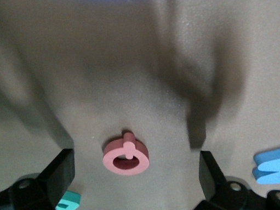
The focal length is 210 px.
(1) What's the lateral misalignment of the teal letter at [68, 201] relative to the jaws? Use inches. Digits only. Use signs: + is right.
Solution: -2.4
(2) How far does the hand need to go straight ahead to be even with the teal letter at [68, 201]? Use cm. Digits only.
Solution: 1.4
